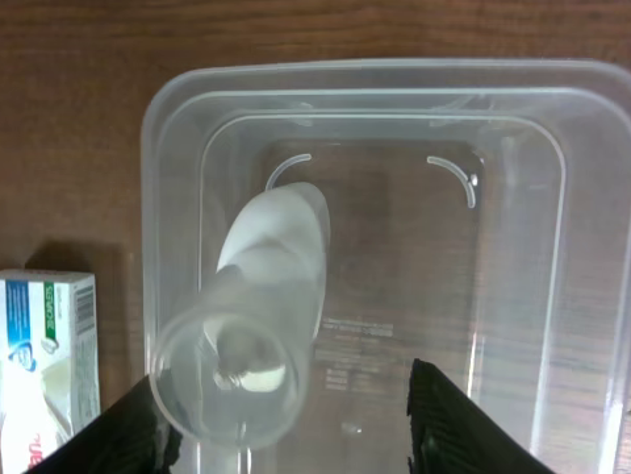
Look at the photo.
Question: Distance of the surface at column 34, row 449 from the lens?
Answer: 0.225 meters

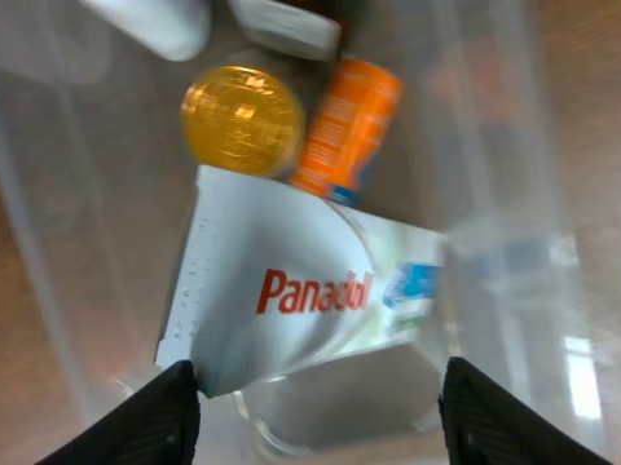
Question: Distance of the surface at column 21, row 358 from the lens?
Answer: 0.220 meters

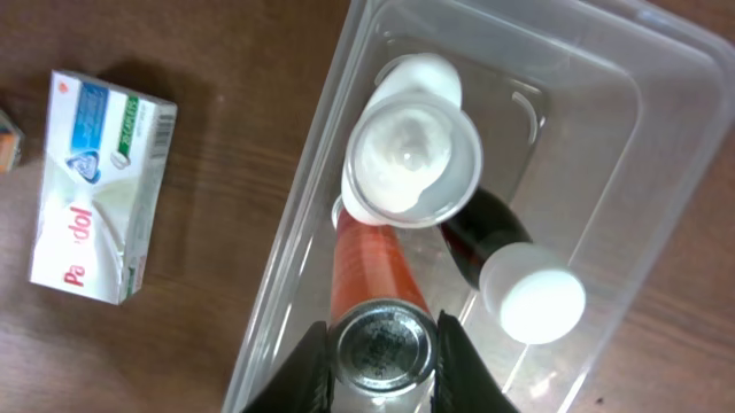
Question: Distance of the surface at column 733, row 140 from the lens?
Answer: 0.226 meters

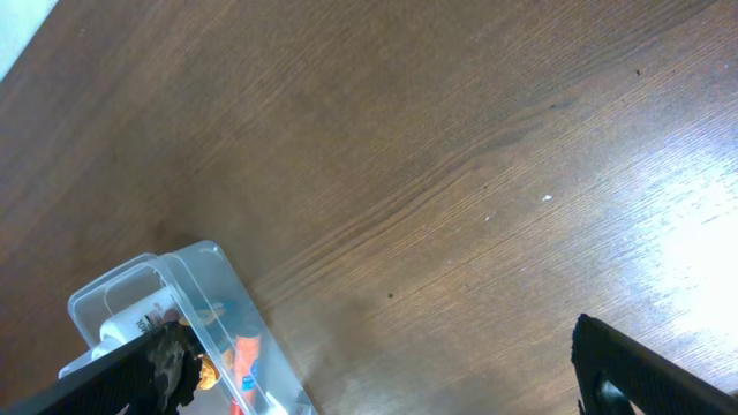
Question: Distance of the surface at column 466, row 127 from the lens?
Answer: 0.346 meters

